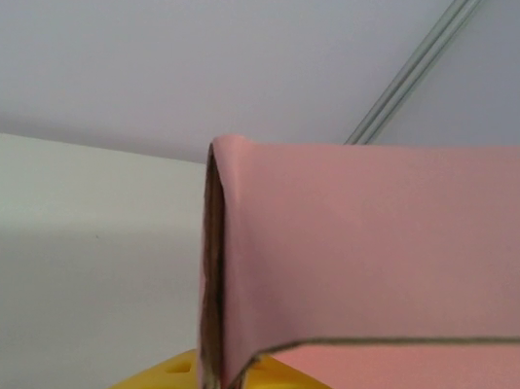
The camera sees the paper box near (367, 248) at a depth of 60 millimetres.
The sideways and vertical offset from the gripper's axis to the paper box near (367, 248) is 22 millimetres to the right and 43 millimetres up.
